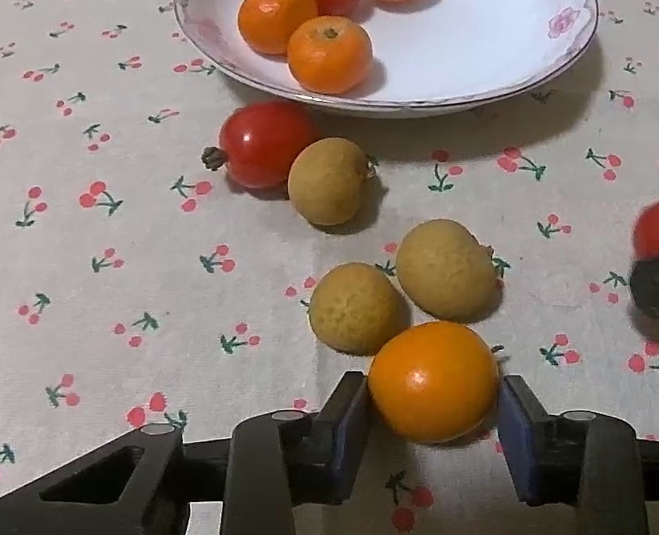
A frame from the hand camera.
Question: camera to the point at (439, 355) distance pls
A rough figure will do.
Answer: 0.15 metres.

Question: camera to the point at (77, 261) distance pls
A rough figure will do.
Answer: 0.20 metres.

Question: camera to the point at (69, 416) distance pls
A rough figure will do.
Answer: 0.17 metres.

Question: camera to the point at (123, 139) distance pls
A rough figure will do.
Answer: 0.23 metres.

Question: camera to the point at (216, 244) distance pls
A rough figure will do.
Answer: 0.21 metres.

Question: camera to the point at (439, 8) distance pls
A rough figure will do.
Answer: 0.27 metres.

